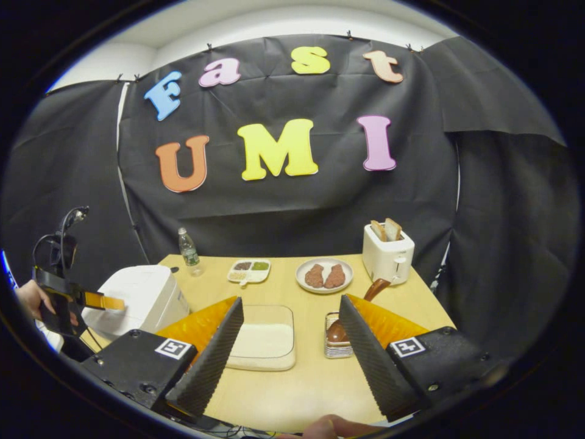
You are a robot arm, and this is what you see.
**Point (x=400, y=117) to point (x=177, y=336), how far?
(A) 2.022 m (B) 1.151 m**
B

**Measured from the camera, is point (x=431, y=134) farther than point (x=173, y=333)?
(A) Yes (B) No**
A

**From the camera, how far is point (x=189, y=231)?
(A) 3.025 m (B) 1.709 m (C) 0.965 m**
C

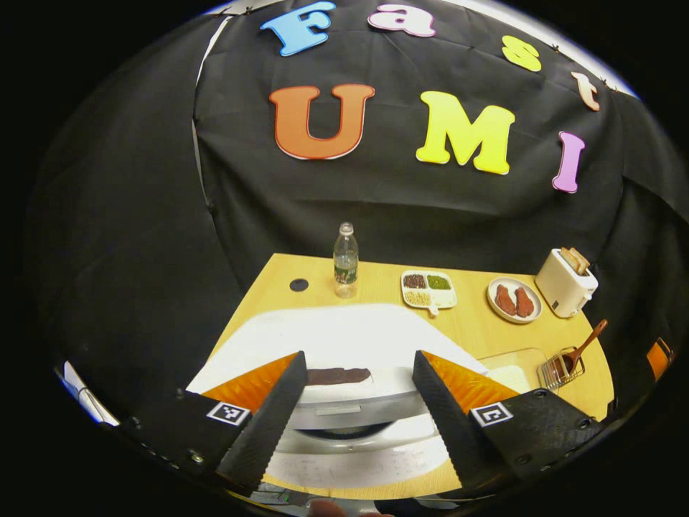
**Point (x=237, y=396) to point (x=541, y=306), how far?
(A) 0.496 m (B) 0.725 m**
B

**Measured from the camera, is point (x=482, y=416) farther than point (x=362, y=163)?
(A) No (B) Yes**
A

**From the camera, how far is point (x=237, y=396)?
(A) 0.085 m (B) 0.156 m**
A

